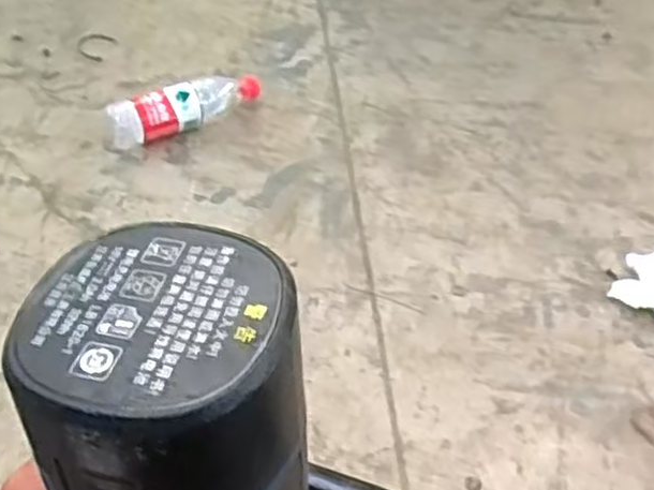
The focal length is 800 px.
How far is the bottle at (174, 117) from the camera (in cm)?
108.9
